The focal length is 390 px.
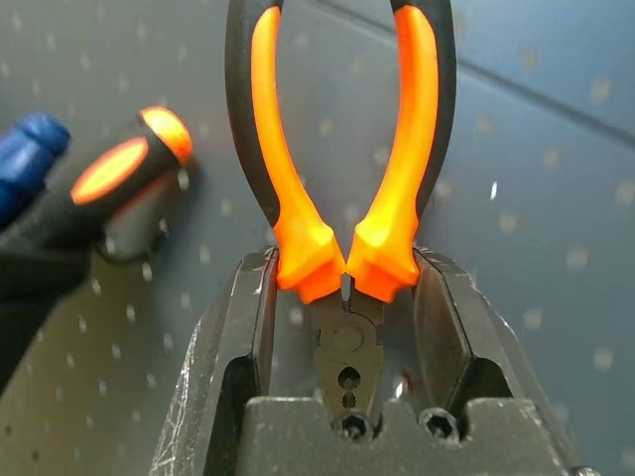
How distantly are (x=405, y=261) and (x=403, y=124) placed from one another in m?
0.04

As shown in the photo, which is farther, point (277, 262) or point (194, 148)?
point (194, 148)

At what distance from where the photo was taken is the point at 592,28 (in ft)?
0.41

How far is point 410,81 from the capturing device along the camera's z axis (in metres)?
0.10

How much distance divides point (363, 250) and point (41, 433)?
24.3cm

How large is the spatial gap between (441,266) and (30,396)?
25.5cm

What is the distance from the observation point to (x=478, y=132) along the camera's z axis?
0.14 meters

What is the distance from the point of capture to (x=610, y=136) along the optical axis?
0.411 ft

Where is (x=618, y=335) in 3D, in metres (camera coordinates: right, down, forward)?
(0.104, 0.032, 0.131)

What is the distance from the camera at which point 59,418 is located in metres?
0.23

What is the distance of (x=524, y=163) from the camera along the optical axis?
5.30 inches

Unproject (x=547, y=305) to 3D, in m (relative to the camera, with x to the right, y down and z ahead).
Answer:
(0.084, 0.023, 0.137)

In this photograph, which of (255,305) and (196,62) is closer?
(255,305)

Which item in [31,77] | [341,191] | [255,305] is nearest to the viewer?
[255,305]

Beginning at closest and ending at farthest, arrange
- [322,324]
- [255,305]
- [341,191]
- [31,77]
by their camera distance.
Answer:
[255,305] < [322,324] < [341,191] < [31,77]

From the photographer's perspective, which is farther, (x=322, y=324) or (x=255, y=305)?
(x=322, y=324)

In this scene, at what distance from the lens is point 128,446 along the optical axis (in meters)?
0.21

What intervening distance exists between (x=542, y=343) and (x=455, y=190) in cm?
6.3

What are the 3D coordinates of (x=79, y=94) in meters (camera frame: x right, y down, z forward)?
(-0.115, -0.073, 0.195)

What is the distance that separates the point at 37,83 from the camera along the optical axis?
20.4 centimetres

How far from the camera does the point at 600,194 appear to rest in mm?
128

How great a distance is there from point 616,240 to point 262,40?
127 mm

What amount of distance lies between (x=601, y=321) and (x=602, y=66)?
0.275 ft
